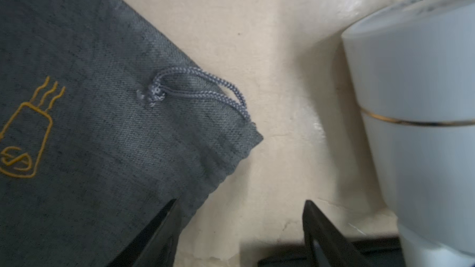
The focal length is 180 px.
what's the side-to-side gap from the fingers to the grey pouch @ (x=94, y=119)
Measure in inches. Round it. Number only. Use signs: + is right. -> -4
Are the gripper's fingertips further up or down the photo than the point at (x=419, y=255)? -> up
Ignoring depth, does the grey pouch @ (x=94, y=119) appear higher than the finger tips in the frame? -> yes
